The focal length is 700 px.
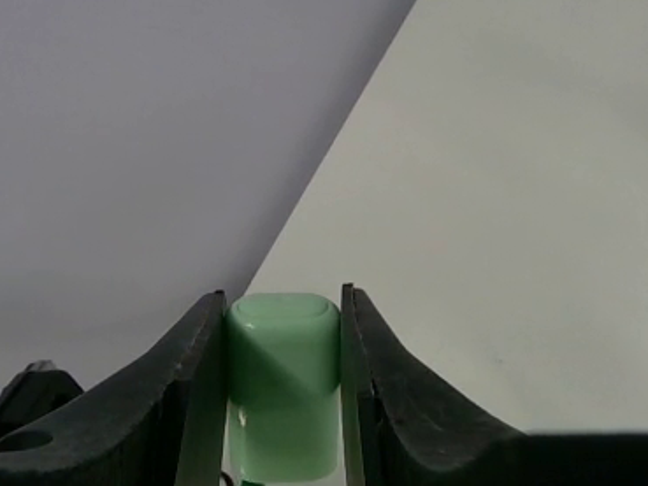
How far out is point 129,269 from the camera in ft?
2.117

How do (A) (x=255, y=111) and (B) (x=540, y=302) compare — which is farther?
(A) (x=255, y=111)

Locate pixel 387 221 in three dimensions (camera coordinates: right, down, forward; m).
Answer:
(0.048, -0.016, 0.529)

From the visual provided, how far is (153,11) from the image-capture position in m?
0.535

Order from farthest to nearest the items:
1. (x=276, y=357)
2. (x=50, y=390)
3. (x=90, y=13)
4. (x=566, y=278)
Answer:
(x=90, y=13)
(x=566, y=278)
(x=50, y=390)
(x=276, y=357)

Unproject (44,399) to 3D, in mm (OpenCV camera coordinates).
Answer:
(-83, 47, 206)

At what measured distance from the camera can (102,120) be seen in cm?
56.4

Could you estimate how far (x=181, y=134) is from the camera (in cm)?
59.6

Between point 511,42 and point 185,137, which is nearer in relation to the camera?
point 511,42

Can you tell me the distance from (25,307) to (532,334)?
451mm

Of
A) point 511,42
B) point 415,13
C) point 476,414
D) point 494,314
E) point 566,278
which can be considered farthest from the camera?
point 415,13

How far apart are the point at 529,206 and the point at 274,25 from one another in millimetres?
277

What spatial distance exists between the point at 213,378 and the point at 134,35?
48.1cm

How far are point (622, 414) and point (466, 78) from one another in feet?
0.870

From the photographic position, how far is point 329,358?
0.457 ft

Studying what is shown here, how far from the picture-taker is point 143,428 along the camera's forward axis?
0.079 metres

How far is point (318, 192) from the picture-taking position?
620 mm

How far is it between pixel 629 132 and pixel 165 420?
1.197ft

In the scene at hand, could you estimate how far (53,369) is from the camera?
0.718ft

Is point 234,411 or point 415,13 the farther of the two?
point 415,13

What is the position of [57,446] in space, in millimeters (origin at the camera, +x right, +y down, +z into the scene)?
(-28, 21, 71)

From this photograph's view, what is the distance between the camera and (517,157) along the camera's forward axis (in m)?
0.445

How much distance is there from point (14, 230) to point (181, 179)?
14.7 cm
